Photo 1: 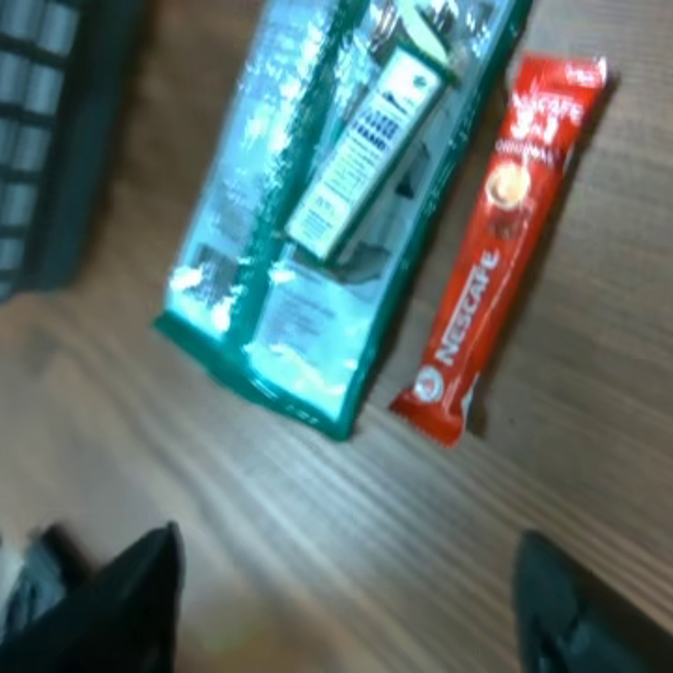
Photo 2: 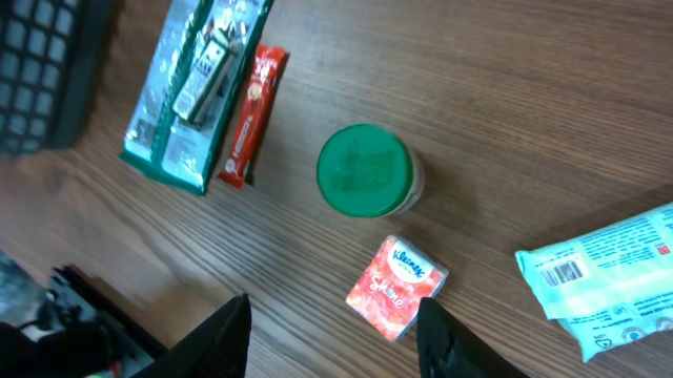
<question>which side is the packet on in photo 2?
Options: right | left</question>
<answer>right</answer>
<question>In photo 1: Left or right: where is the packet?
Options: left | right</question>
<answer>right</answer>
